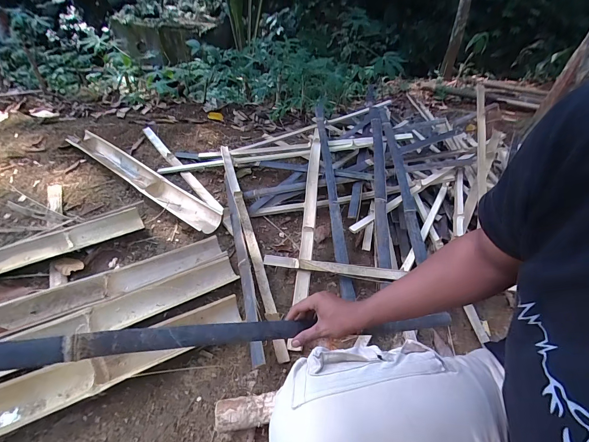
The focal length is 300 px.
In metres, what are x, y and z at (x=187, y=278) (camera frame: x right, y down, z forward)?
(-0.299, 0.161, 0.843)

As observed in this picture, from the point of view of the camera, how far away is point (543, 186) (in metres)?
0.228

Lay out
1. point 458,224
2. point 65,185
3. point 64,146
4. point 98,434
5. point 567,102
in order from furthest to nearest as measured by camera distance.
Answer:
point 64,146, point 65,185, point 458,224, point 98,434, point 567,102

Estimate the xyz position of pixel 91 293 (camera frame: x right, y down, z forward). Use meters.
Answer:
(-0.530, 0.190, 0.787)

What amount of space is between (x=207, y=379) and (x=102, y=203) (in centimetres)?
76.0

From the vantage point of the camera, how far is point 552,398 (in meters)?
0.239

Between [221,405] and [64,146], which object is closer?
[221,405]

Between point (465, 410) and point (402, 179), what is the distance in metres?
0.880

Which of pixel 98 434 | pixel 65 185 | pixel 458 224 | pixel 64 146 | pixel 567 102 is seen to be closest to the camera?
pixel 567 102

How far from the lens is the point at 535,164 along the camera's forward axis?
238mm

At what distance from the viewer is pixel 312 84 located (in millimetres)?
2092

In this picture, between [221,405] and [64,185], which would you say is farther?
[64,185]

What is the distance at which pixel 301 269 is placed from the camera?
0.873 meters

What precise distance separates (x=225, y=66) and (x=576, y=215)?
7.619 ft

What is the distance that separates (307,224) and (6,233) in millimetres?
937

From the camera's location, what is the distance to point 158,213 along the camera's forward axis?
107.1 cm

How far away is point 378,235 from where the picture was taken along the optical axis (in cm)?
94.3

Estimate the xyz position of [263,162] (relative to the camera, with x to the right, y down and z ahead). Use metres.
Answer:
(-0.126, -0.240, 1.235)

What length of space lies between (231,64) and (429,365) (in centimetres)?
229.0

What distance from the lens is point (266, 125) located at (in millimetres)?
1708

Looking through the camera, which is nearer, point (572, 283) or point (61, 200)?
point (572, 283)

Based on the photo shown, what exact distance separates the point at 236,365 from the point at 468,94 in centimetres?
264.4

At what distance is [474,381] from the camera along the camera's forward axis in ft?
1.258
